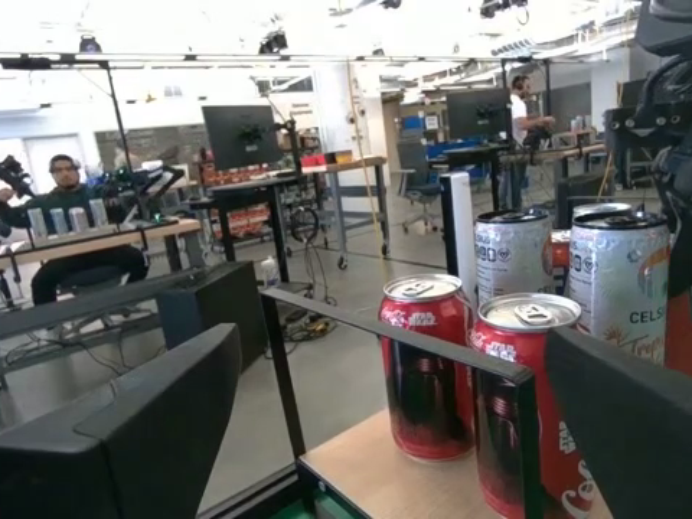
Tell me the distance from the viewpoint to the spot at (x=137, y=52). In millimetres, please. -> About 3824 mm
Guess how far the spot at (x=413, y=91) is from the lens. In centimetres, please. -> About 456.6 cm
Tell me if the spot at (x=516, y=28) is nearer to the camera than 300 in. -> Yes
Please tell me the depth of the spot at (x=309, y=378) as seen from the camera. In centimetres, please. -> About 231.7 cm
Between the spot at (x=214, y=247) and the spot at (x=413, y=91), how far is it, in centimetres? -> About 243.6 cm
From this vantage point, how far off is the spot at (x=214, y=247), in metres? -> About 3.812 m
